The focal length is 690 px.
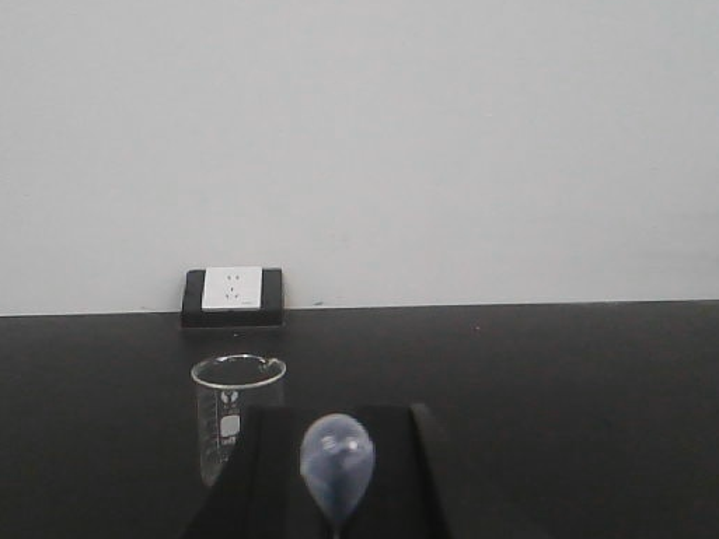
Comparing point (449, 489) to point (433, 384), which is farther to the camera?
point (433, 384)

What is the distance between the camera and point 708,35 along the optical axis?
1.052 metres

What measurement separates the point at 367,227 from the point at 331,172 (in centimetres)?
10.1

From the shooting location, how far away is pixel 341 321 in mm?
1022

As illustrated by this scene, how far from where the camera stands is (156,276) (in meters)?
1.064

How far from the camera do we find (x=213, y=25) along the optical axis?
99.4cm

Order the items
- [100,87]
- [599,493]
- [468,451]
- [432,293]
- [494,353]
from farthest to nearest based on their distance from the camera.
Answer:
[432,293] → [100,87] → [494,353] → [468,451] → [599,493]

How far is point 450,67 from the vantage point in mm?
1030

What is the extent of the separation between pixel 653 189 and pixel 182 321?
0.744 meters

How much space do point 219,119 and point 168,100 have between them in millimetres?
77

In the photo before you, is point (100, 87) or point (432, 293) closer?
point (100, 87)

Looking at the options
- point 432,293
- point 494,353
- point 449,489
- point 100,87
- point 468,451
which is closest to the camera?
point 449,489

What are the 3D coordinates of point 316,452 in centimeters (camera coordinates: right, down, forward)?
(-0.6, 2.7, 10.1)

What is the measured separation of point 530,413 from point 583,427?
0.174ft

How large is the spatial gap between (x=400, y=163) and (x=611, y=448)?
562 mm

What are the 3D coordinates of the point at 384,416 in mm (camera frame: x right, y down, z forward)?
(4, 25, 116)

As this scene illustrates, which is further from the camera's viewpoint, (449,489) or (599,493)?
(599,493)

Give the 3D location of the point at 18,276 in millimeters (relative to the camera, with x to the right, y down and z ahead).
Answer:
(-521, 11, 1047)

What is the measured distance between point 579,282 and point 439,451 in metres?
1.066

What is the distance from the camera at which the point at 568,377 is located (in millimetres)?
797

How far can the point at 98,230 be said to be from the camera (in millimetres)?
1042

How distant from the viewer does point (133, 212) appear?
1040 millimetres

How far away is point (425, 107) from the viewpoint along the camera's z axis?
104.0 centimetres
